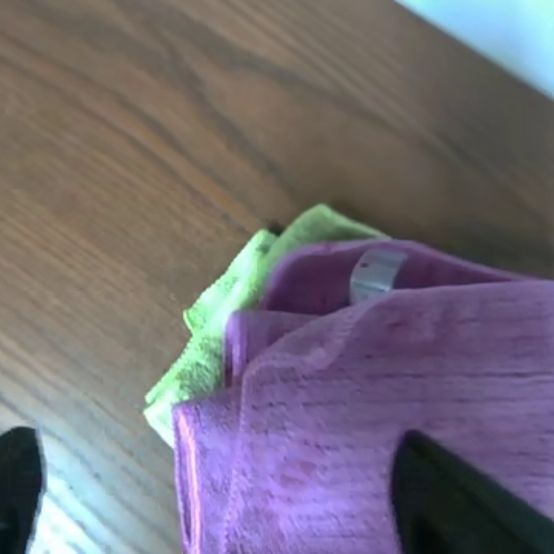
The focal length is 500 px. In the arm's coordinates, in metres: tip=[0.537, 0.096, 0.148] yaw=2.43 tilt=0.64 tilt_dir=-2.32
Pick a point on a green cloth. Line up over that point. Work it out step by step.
Green cloth: pixel (193, 379)
Spot straight below the gripper: (201, 416)
Gap right in the image ≈ -0.003 m
Gap up in the image ≈ 0.012 m
Image right, in the arm's axes = (cos(yaw), sin(yaw)) = (cos(2.43), sin(2.43)) = (-0.757, 0.653)
Image up, in the arm's axes = (-sin(yaw), cos(yaw)) = (-0.653, -0.757)
Move = gap right · image right + gap up · image up = -0.003 · (-0.757, 0.653) + 0.012 · (-0.653, -0.757) = (-0.006, -0.011) m
Goal = tip + move = (0.537, 0.096) + (-0.006, -0.011) = (0.531, 0.085) m
Distance to move = √((-0.006)² + (-0.011)²) = 0.013 m
Lined up before the move (within 0.02 m)? 0.013 < 0.02, so yes
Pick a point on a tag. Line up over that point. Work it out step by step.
Tag: pixel (377, 268)
Spot straight below the gripper: (201, 416)
Gap right in the image ≈ 0.078 m
Gap up in the image ≈ 0.061 m
Image right, in the arm's axes = (cos(yaw), sin(yaw)) = (cos(2.43), sin(2.43)) = (-0.757, 0.653)
Image up, in the arm's axes = (-sin(yaw), cos(yaw)) = (-0.653, -0.757)
Move = gap right · image right + gap up · image up = 0.078 · (-0.757, 0.653) + 0.061 · (-0.653, -0.757) = (-0.099, 0.005) m
Goal = tip + move = (0.537, 0.096) + (-0.099, 0.005) = (0.438, 0.101) m
Distance to move = √((-0.099)² + 0.005²) = 0.099 m
Lined up before the move (within 0.02 m)? 0.099 ≥ 0.02, so no
